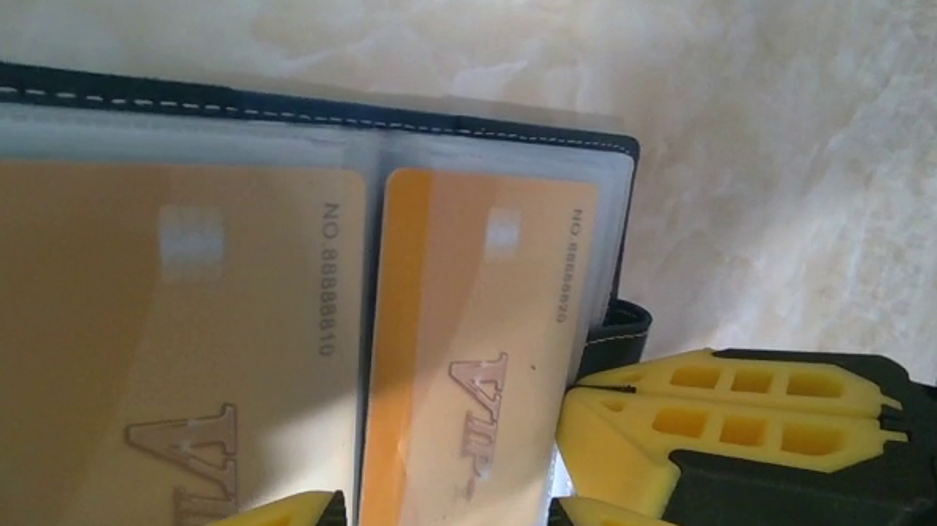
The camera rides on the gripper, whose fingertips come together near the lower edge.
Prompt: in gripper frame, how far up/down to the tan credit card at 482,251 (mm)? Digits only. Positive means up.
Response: 28

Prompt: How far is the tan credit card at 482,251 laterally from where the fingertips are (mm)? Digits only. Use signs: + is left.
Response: -6

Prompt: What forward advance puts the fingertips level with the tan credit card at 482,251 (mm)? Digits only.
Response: 40

